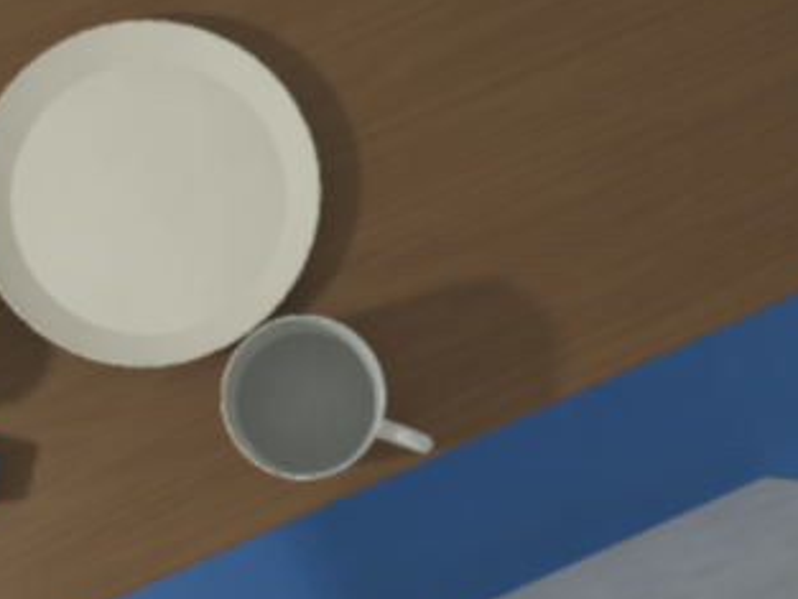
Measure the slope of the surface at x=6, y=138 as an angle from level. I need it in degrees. 41 deg.
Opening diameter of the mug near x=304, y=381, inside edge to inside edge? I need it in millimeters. 93 mm.
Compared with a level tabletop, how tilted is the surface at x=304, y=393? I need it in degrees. 0 deg.
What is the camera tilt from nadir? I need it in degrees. 7 deg.
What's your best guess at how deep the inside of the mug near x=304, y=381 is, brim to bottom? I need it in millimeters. 92 mm.
